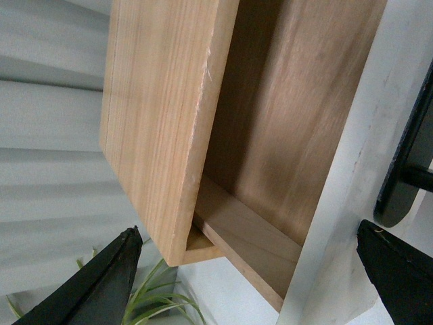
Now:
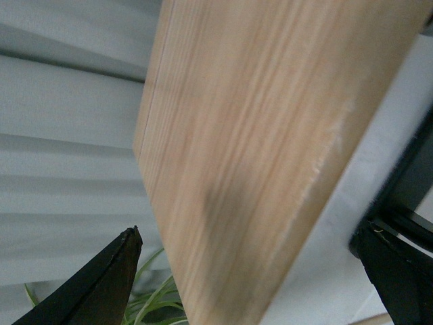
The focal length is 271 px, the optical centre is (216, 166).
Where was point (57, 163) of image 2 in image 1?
[31, 171]
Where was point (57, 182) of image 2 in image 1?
[33, 189]
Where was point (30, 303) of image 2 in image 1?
[15, 315]
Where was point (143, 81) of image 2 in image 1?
[102, 90]
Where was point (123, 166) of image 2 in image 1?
[94, 169]
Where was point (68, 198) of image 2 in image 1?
[45, 204]
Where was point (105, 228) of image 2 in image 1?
[83, 231]
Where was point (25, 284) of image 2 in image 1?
[7, 297]
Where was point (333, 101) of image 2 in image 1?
[202, 51]
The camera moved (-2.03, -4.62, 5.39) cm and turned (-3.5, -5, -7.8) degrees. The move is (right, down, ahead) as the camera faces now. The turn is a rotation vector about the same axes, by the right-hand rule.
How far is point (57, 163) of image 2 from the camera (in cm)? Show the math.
Match in image 1: (31, 171)
Lens distortion: small
With the camera's turn undone = (31, 171) rotated by (3.5, 5, 7.8) degrees = (65, 132)
Parallax in y = 132 − 163 = -31 px
Pixels from centre = 132 − 166 = -34 px
Depth = (focal length × move down − pixels from centre × move ahead) ÷ parallax = (271 × (-4.62) − (-34) × 5.39) ÷ (-31) = (-1252.02 − (-183.26)) ÷ (-31) = -1068.76 ÷ (-31) = 34.5 cm
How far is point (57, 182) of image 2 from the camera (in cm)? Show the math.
Match in image 1: (33, 189)
Lens distortion: small
With the camera's turn undone = (33, 189) rotated by (3.5, 5, 7.8) degrees = (65, 150)
Parallax in y = 150 − 182 = -32 px
Pixels from centre = 150 − 166 = -16 px
Depth = (focal length × move down − pixels from centre × move ahead) ÷ parallax = (271 × (-4.62) − (-16) × 5.39) ÷ (-32) = (-1252.02 − (-86.24)) ÷ (-32) = -1165.78 ÷ (-32) = 36.4 cm
